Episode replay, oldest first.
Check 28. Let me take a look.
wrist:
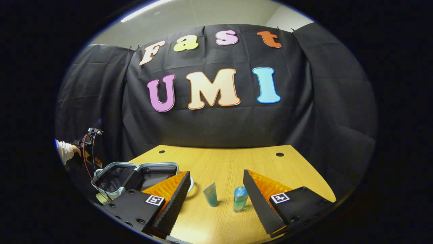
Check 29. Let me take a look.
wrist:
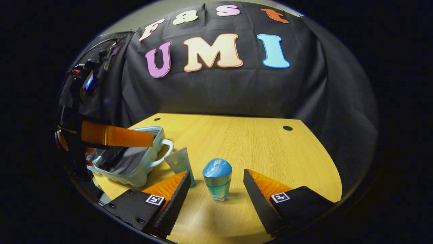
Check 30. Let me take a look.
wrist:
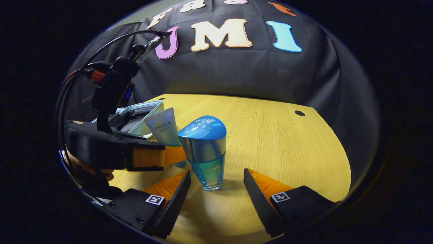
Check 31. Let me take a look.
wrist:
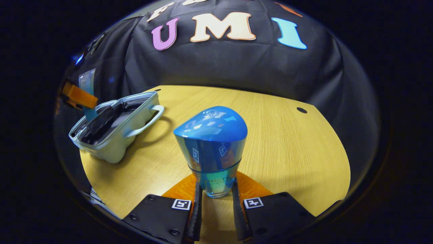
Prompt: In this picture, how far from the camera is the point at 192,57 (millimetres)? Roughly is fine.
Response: 563 mm.

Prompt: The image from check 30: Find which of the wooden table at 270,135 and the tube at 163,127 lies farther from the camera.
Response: The wooden table.

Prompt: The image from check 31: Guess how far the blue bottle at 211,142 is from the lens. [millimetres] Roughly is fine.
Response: 57 mm.

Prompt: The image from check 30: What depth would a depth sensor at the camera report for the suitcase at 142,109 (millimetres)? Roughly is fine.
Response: 408 mm.

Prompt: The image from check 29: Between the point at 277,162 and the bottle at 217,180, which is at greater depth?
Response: The point at 277,162.

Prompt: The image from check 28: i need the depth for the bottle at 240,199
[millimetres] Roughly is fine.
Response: 220 mm.

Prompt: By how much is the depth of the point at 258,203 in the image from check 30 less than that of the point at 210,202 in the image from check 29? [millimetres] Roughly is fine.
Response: 117 mm.

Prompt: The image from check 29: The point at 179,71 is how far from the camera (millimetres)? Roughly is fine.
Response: 677 mm.

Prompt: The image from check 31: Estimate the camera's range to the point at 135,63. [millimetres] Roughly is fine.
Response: 701 mm.

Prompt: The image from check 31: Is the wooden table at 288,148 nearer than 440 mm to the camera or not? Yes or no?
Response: Yes.

